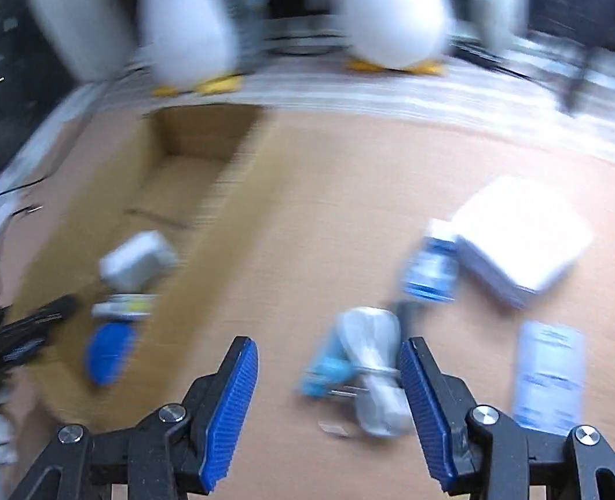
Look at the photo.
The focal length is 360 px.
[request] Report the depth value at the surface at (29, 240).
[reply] 40 centimetres.
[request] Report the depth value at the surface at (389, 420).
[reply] 17 centimetres.
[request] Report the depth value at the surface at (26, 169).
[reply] 52 centimetres.
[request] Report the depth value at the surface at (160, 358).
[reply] 21 centimetres.
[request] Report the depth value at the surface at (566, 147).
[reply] 25 centimetres.
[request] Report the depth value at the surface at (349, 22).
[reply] 32 centimetres.
